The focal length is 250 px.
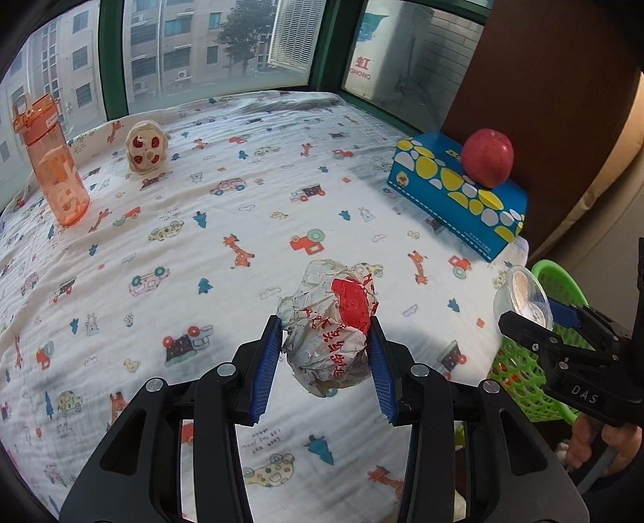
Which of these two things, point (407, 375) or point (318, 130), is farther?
point (318, 130)

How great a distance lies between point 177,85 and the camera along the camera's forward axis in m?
0.409

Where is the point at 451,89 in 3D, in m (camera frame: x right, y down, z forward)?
(0.580, -0.777, 0.824)

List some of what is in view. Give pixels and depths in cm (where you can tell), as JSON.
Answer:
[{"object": "small plush toy", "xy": [145, 149], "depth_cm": 28.1}, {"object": "green mesh basket", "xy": [523, 378]}, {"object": "orange water bottle", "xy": [52, 161]}]

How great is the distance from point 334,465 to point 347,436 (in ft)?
0.094

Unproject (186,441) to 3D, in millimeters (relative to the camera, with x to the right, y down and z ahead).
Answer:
(-114, 150, 140)

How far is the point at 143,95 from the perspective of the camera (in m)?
0.360

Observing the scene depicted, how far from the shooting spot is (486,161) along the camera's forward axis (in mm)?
258

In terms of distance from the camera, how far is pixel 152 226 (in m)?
0.262

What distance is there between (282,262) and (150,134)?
0.992 feet

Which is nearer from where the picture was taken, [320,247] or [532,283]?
[532,283]

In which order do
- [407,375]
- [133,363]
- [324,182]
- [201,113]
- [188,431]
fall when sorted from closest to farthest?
[407,375] → [188,431] → [133,363] → [324,182] → [201,113]

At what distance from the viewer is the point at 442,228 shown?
0.352m

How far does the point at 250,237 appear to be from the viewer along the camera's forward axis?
28.1 cm

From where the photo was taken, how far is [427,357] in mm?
223

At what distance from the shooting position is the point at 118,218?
0.258 m

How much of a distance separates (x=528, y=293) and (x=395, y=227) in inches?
8.15

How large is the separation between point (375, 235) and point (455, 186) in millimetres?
137
